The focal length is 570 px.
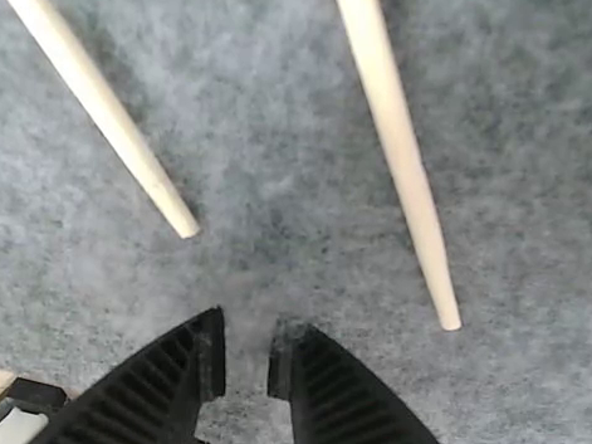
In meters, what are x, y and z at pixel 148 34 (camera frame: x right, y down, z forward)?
(-0.026, -0.033, 0.099)

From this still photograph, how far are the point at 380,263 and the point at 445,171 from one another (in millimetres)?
25

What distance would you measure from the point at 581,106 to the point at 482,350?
0.199 ft

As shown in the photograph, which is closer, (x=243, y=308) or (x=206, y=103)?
(x=206, y=103)

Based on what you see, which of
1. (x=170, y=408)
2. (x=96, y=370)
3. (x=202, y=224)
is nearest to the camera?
(x=170, y=408)

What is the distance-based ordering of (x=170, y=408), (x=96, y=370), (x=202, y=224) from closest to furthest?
(x=170, y=408), (x=202, y=224), (x=96, y=370)

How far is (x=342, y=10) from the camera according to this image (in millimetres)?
91

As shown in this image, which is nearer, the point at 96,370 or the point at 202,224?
the point at 202,224

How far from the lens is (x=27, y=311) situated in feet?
0.466

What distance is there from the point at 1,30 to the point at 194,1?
1.44 inches

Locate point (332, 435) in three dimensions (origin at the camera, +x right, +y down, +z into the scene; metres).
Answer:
(0.006, 0.036, 0.095)

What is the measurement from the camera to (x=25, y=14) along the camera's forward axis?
0.094 m

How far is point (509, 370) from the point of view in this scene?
13.7 cm

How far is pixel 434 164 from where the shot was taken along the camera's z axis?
10.9 cm

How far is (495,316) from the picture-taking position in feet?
0.421

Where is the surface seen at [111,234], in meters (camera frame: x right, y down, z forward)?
(-0.042, 0.003, 0.126)

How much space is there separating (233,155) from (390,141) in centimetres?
3.0

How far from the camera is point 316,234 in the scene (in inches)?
4.72

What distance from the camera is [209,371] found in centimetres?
11.7

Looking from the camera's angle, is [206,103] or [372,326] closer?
[206,103]

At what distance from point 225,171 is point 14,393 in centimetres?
10.3

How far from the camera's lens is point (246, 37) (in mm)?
98

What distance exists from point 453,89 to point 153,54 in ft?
0.174
